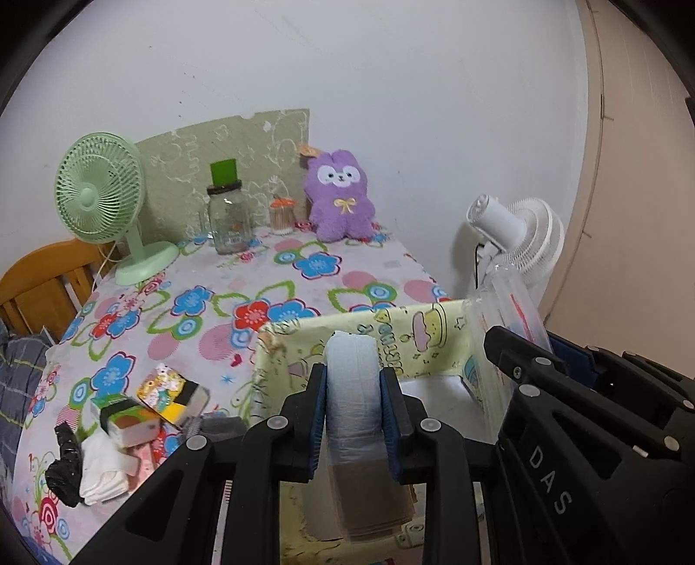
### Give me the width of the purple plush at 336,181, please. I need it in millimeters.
It measures about 116 millimeters.

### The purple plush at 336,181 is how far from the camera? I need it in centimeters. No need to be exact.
Roughly 51 centimeters from the viewpoint.

